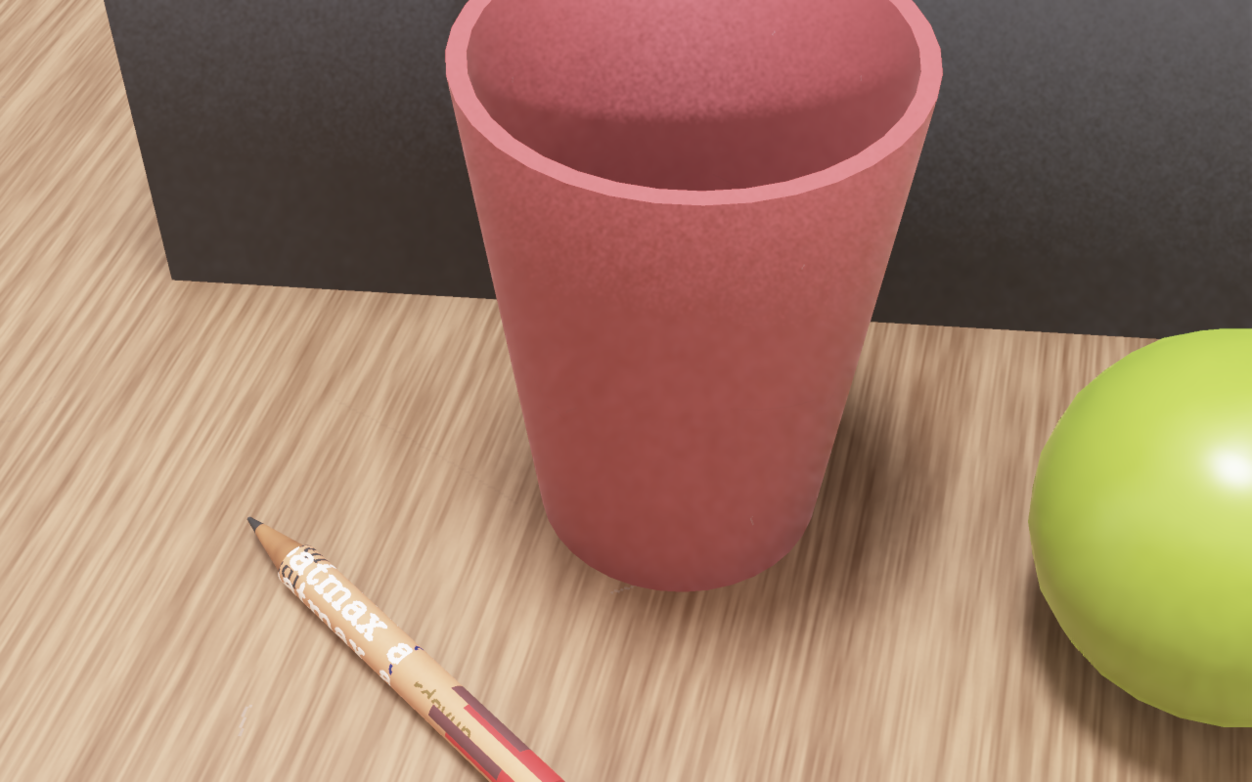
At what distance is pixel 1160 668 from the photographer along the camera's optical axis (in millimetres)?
250

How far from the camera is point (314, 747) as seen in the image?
272 mm

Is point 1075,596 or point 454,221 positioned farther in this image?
point 454,221

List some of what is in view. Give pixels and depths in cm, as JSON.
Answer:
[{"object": "cup", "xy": [680, 293], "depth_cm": 23.5}]

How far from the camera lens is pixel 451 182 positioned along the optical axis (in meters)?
0.327

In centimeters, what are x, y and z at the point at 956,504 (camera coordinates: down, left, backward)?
(2.0, -5.9, -30.8)

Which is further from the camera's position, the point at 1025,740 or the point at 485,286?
the point at 485,286

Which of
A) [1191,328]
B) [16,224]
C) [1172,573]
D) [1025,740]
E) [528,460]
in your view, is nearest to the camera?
[1172,573]

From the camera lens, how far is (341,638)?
283 mm

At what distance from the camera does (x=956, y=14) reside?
0.958ft

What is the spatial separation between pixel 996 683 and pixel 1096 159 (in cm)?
9.7

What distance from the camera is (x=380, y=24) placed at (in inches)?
11.95

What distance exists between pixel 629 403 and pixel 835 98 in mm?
61

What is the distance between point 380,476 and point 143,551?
0.043 metres

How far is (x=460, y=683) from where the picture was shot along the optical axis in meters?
0.281

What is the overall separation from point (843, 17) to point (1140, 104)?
0.220ft

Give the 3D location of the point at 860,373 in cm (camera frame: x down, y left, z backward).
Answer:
(-0.3, -4.5, -33.2)

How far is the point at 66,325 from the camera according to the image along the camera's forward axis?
1.121 feet
